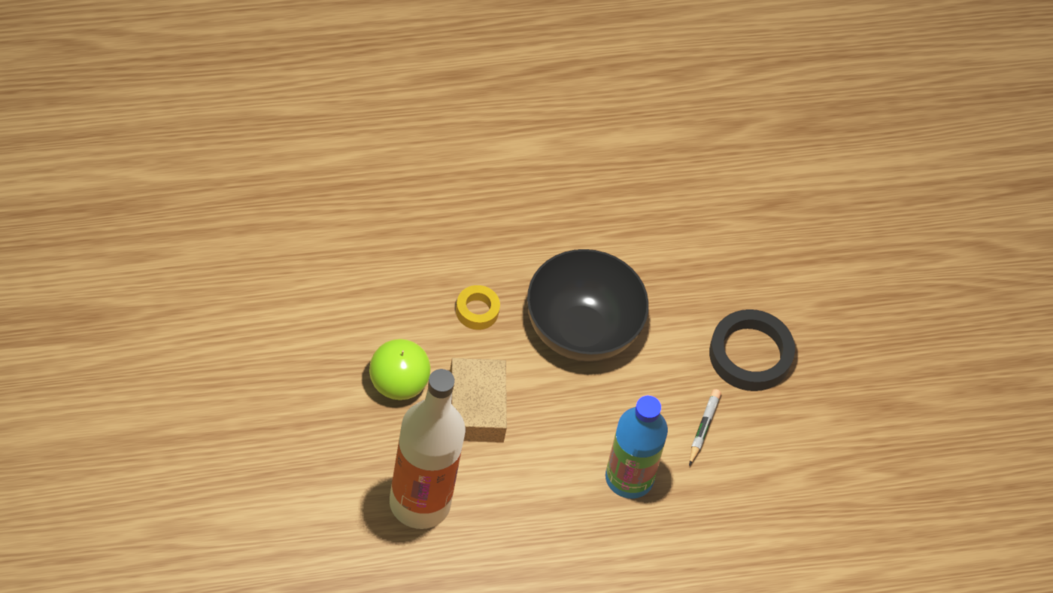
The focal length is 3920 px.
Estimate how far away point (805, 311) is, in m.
5.009
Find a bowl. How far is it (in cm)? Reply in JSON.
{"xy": [587, 304], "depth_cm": 497.4}
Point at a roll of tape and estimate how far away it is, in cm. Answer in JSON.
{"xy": [479, 296], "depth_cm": 495.6}
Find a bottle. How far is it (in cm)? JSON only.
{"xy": [637, 449], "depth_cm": 473.6}
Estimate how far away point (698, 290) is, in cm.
500.8
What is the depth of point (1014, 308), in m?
5.045
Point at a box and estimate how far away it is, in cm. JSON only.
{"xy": [480, 397], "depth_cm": 484.8}
